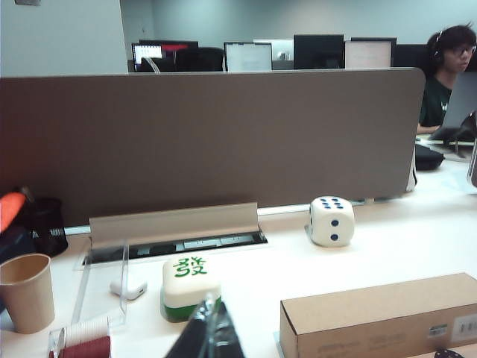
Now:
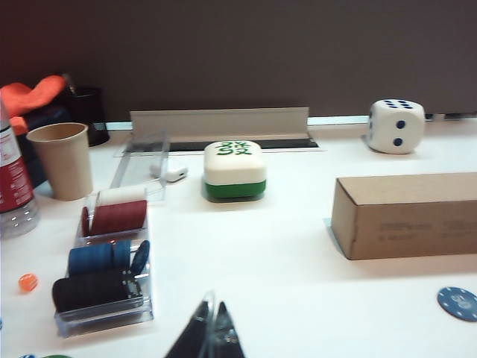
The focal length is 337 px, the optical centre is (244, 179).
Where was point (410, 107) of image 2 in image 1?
[341, 206]
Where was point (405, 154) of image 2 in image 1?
[342, 246]
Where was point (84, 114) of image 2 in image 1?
[43, 225]
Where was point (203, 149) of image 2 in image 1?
[160, 255]
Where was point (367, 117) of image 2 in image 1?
[308, 207]
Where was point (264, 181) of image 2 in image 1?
[219, 298]
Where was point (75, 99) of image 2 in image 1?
[34, 216]
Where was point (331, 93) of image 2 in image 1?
[275, 188]
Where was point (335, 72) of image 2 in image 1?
[278, 171]
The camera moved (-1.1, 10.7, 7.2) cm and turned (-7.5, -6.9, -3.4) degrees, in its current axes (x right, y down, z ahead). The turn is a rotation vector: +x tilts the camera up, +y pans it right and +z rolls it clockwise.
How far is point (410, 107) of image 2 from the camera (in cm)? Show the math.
In image 1: (341, 206)
Lens distortion: small
With the camera's turn undone = (341, 206) rotated by (7.5, 6.9, 3.4) degrees = (386, 169)
Shift in y = 169 - 107 = 62 px
Pixels from centre = 169 - 179 = -10 px
Depth = (focal length * move down - pixels from centre * move ahead) / shift = (337 * 10.7 - (-10) * 7.2) / 62 = (3605.9 - (-72)) / 62 = 3677.9 / 62 = 59.3 cm
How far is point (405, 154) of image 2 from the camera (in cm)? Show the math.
In image 1: (342, 246)
Lens distortion: small
With the camera's turn undone = (342, 246) rotated by (7.5, 6.9, 3.4) degrees = (383, 210)
Shift in y = 210 - 154 = 56 px
Pixels from centre = 210 - 179 = 31 px
Depth = (focal length * move down - pixels from centre * move ahead) / shift = (337 * 10.7 - 31 * 7.2) / 56 = (3605.9 - 223.2) / 56 = 3382.7 / 56 = 60.4 cm
